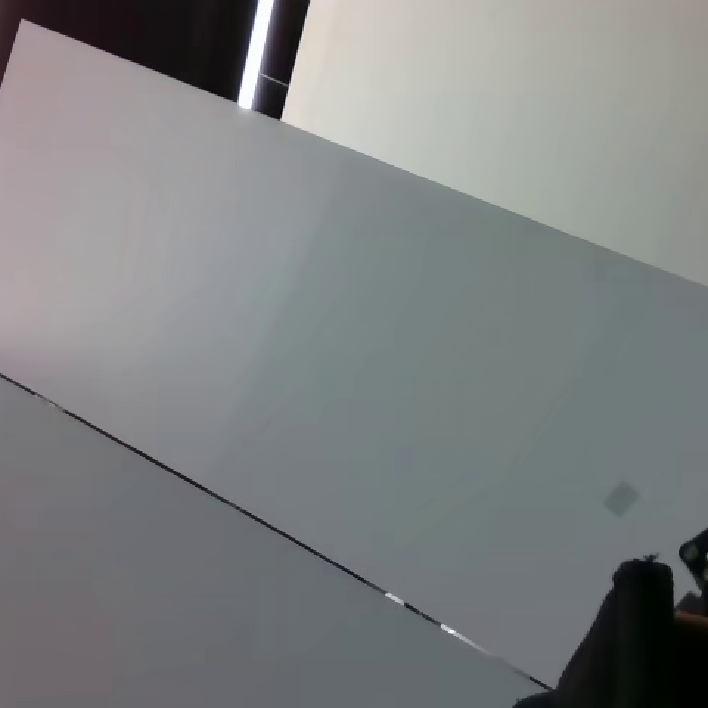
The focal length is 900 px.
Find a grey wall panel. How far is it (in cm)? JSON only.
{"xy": [365, 323], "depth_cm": 79.7}
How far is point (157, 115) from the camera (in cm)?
84.2
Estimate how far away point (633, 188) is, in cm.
140.5
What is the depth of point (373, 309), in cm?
79.2
